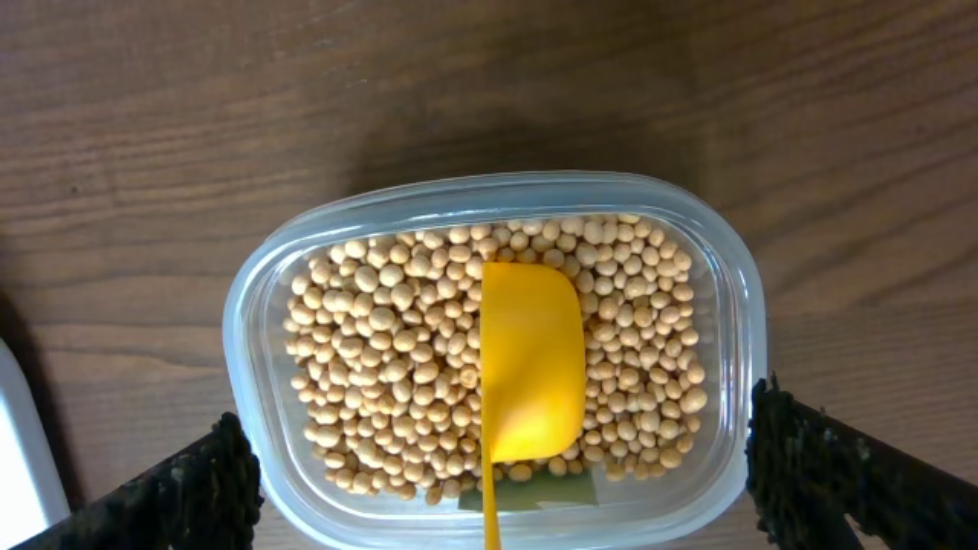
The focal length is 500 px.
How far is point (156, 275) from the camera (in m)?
0.226
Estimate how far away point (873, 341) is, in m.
0.212
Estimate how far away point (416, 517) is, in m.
0.176
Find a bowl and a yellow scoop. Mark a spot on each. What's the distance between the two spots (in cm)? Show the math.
Bowl: at (653, 511), depth ~ 16.1 cm
Yellow scoop: at (535, 376), depth ~ 14.7 cm
Offset in the image plane ~ 6.2 cm
Depth offset = 16.1 - 14.7 = 1.4 cm
Straight-line distance = sqrt(offset in the image plane**2 + depth offset**2) = sqrt(6.2**2 + 1.4**2) = 6.4 cm
